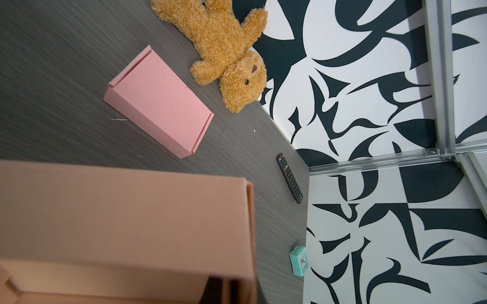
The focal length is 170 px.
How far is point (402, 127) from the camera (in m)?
0.545
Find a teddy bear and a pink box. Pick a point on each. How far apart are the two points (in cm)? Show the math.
Teddy bear: pixel (222, 39), depth ~ 37.8 cm
Pink box: pixel (148, 93), depth ~ 26.8 cm
Gap across the image ~ 18.5 cm
Depth gap = 37.8 - 26.8 = 11.0 cm
Straight-line distance = sqrt(gap across the image**2 + depth gap**2) = sqrt(18.5**2 + 11.0**2) = 21.5 cm
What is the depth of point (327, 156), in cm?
74.3
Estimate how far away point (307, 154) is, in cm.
77.2
